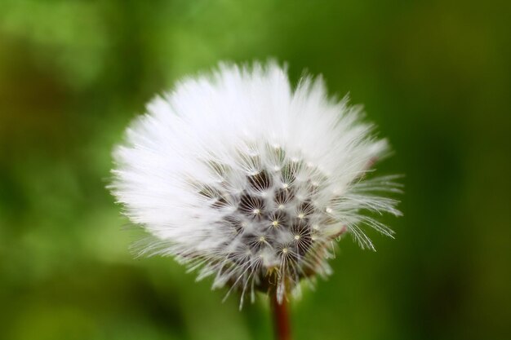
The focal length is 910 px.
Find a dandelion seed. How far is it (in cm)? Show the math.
Position in the image: (251, 178)
Endpoints: (117, 165), (396, 190)
Apparent span = √((396 - 117)² + (190 - 165)²) = 280 px
True span ≈ 3.4 cm
Distance = focal length × true span / apparent span = 910 × 3.4 / 280 = 11.1 cm
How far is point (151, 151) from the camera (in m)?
0.111
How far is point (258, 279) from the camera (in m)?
0.112
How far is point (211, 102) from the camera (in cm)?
11.4
